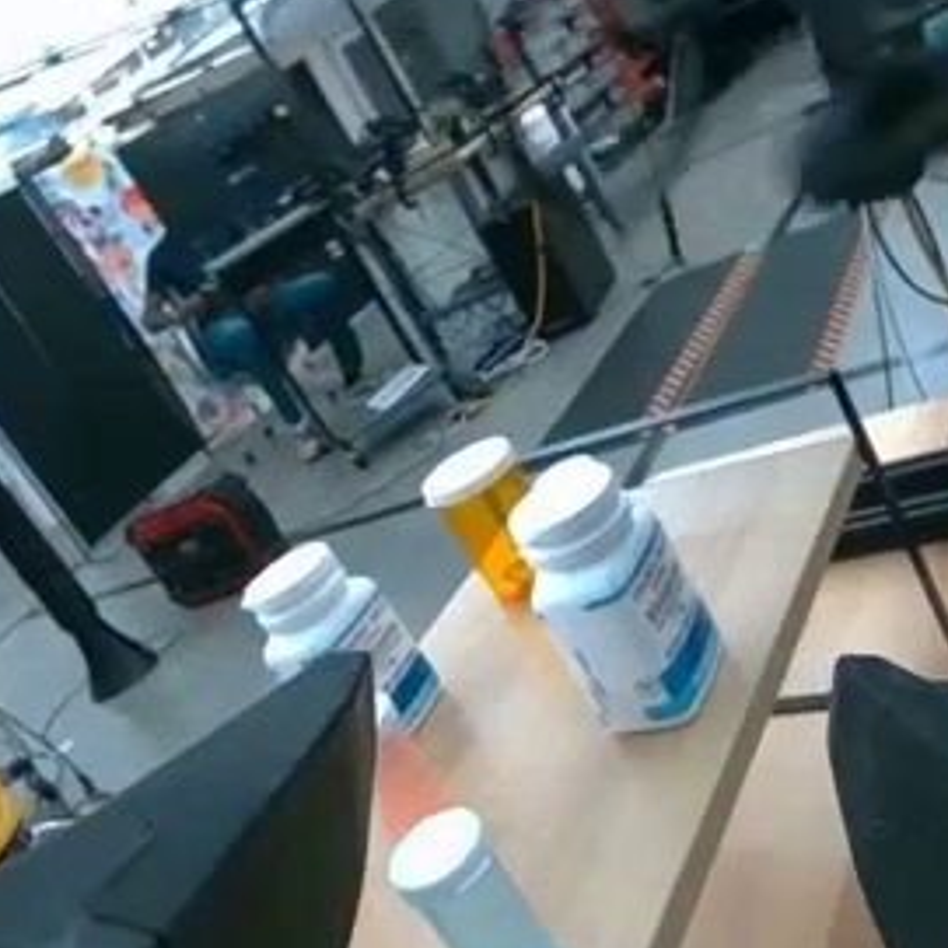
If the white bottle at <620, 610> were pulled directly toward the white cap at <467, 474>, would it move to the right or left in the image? Left
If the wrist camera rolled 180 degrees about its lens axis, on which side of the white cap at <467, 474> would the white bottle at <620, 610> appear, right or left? Left
